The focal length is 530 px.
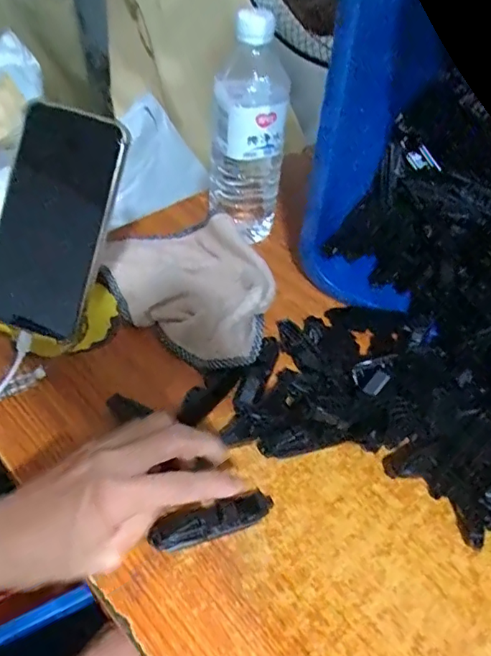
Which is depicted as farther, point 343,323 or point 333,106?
point 343,323

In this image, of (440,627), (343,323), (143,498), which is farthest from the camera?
(343,323)

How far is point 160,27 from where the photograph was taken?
102.3 centimetres

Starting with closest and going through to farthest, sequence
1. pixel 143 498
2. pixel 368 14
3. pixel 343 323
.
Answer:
pixel 143 498 → pixel 368 14 → pixel 343 323

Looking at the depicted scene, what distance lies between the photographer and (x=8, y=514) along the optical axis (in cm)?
28.1

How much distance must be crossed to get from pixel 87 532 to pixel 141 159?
618 millimetres

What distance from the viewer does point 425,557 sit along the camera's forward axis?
0.345 metres

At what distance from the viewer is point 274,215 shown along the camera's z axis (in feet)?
1.854

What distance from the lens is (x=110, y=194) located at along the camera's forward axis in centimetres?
39.2

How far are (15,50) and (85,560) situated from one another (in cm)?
103.4

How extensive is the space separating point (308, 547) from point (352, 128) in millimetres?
324

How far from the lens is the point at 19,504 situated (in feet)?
0.931

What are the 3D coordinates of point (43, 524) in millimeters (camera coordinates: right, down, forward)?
(-104, 101, 273)

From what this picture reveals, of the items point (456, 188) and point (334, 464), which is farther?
point (456, 188)

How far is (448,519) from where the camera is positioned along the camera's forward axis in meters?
0.365

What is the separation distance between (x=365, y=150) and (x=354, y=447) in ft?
0.832

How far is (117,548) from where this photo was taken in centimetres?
28.9

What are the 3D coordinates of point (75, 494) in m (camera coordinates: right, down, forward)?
(-0.089, 0.087, 0.277)

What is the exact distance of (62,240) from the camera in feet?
1.330

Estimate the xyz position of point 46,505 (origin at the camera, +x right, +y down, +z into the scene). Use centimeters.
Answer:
(-10.4, 9.2, 27.7)

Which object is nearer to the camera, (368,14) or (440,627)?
(440,627)

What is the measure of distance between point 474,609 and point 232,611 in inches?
5.81

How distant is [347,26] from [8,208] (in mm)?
274
